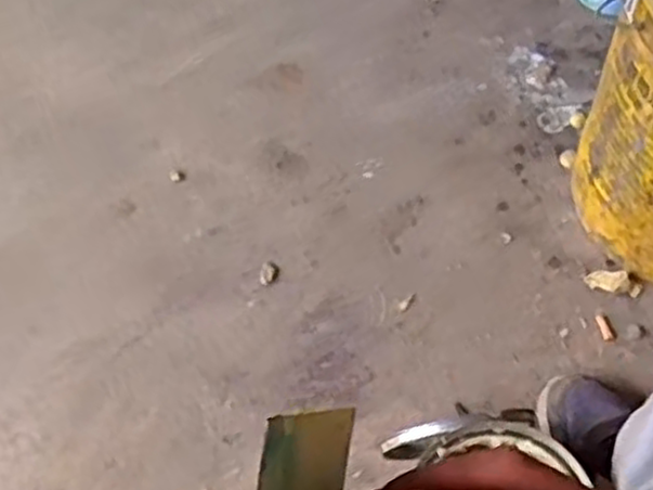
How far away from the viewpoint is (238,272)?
3.041 ft

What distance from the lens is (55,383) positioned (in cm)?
88.2

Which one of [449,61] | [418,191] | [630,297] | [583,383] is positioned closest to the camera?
[583,383]

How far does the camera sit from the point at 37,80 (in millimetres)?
1101

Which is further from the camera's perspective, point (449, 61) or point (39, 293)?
point (449, 61)

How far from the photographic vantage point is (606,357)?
846 mm

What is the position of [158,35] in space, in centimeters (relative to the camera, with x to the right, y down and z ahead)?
(-21.7, -27.3, 111.9)

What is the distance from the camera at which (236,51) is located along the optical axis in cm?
110.6

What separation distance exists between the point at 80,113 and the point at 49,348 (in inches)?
12.46

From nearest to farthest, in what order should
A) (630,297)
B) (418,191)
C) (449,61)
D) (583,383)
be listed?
1. (583,383)
2. (630,297)
3. (418,191)
4. (449,61)

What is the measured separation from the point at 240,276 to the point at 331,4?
44.8 centimetres

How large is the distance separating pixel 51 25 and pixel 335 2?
37.8 centimetres

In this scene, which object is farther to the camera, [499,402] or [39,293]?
[39,293]

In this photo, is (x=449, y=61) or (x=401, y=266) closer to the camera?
(x=401, y=266)

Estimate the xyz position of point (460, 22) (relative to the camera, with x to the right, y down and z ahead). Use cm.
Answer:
(18.5, -30.3, 112.3)

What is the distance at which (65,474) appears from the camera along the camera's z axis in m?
0.83

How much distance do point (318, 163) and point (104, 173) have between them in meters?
0.26

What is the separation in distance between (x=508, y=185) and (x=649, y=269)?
195 mm

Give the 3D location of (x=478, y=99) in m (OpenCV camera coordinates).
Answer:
(0.196, -0.187, 1.052)

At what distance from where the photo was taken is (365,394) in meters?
0.81

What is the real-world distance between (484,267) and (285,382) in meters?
0.26

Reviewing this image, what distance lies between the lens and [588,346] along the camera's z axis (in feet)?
2.81

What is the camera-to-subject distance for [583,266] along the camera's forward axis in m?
0.91
